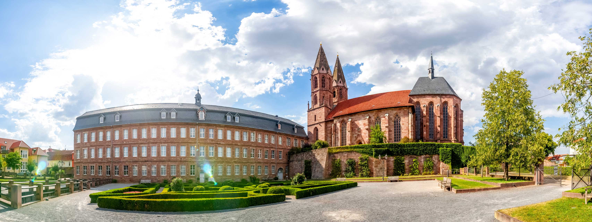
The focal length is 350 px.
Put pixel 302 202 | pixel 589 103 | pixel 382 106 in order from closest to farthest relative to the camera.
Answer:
pixel 589 103
pixel 302 202
pixel 382 106

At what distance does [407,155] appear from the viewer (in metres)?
47.8

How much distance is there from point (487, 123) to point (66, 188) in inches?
1536

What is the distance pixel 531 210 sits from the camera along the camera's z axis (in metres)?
15.4

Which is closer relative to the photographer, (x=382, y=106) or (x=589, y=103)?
(x=589, y=103)

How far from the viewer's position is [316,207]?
19.5 metres

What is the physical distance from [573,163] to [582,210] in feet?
9.85

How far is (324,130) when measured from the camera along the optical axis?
6875 cm

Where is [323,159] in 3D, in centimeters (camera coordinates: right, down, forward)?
(408, 722, 5191)

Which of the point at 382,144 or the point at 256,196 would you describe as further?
the point at 382,144

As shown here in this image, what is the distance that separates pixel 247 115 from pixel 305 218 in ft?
128

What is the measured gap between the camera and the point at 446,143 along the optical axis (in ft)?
157

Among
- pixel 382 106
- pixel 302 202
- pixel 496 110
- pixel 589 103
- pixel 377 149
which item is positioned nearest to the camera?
pixel 589 103

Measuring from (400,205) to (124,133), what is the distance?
4175 centimetres

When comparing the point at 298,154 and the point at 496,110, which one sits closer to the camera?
the point at 496,110

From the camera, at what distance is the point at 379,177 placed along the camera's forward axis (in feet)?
147

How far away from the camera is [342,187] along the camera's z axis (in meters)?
31.2

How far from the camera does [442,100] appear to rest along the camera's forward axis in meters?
57.1

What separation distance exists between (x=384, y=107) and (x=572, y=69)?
132 ft

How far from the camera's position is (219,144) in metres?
49.6

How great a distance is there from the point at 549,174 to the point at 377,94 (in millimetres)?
33794

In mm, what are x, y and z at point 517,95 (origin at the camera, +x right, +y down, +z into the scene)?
(19872, -1343, 31328)

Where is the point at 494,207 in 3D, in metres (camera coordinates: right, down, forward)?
(10.29, 4.99, 18.09)
